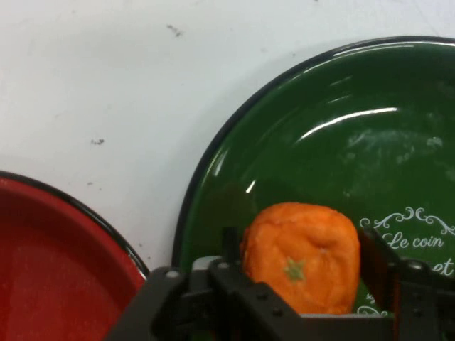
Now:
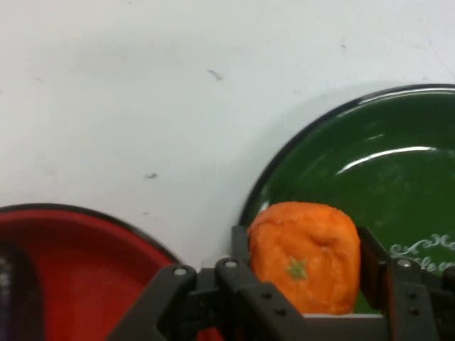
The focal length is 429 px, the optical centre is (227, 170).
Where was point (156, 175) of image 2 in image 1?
[103, 141]
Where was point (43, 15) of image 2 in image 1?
out of view
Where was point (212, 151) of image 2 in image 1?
[165, 114]
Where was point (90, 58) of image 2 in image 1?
[33, 11]
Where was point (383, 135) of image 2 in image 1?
[354, 95]
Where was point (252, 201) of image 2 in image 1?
[201, 166]
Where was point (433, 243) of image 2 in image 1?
[406, 216]
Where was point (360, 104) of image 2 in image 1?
[326, 56]
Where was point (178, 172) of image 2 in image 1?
[127, 138]
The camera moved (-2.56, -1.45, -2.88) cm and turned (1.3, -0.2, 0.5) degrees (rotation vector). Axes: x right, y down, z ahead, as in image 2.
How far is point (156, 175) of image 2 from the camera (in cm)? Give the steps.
Same point in image 1: (103, 141)
Lens distortion: small
With the camera's turn undone = (103, 141) rotated by (-1.3, 0.2, -0.5) degrees = (105, 152)
Parallax in x = 105 − 156 = -51 px
Pixels from centre = 105 − 227 = -122 px
Depth = (focal length × move right − pixels from centre × move ahead) ÷ parallax = (429 × (-2.56) − (-122) × (-2.88)) ÷ (-51) = (-1098.24 − 351.36) ÷ (-51) = -1449.6 ÷ (-51) = 28.4 cm
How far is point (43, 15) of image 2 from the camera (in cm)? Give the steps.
Same point in image 1: out of view, so can't triangulate
Depth ≈ 31.4 cm
